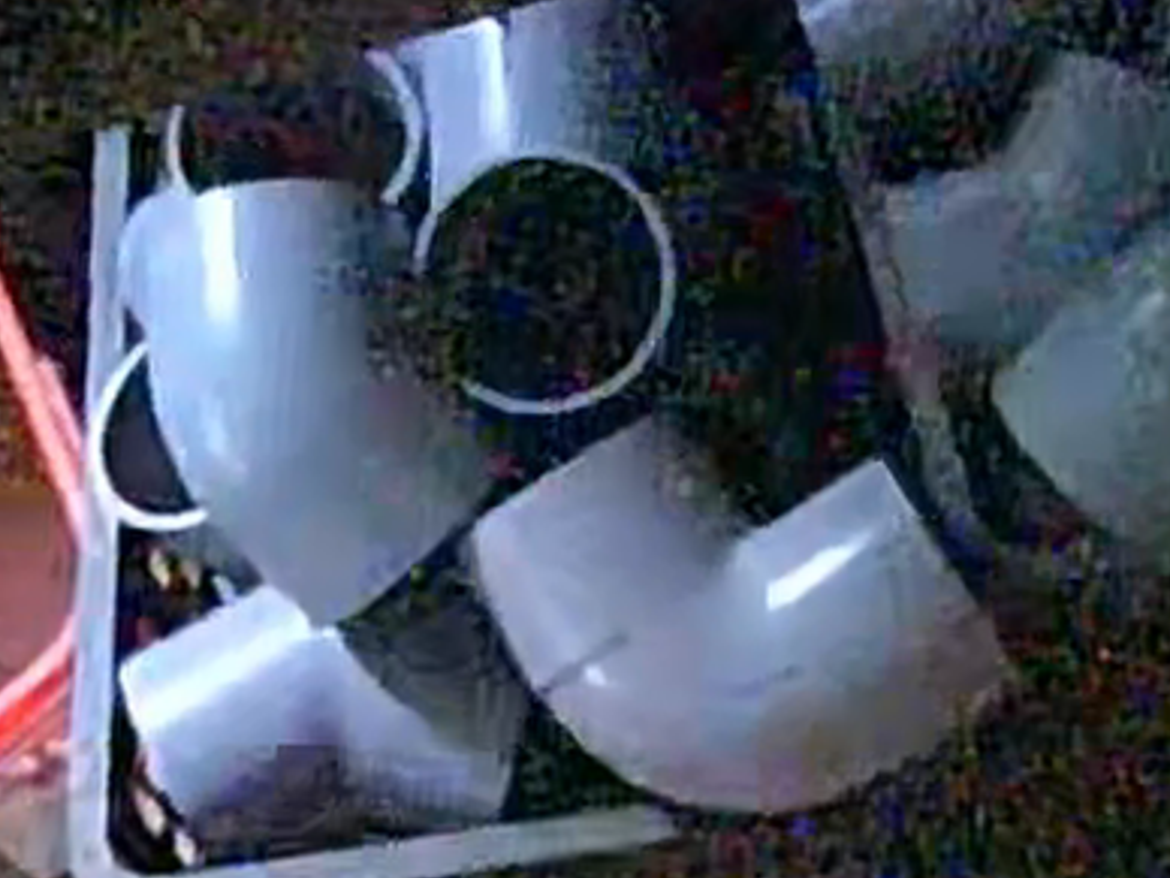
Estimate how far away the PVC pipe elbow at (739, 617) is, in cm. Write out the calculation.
Opposite edges: (616, 431), (855, 790)
Actual size: about 14.8 cm
Size in the image = sqrt((855 - 616)^2 + (790 - 431)^2) = 431 px
Focal length: about 2200 px
Distance from the camera = focal length * actual size / size in the image = 2200 * 14.8 / 431 = 75.5 cm
